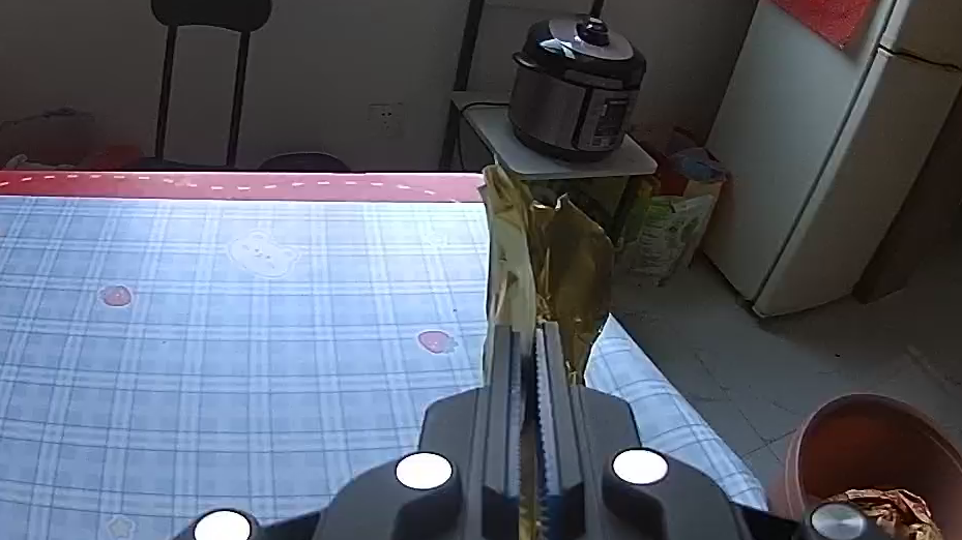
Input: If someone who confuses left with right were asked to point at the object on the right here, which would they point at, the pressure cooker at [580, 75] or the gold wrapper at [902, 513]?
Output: The pressure cooker
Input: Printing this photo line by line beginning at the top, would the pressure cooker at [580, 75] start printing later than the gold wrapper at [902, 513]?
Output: No
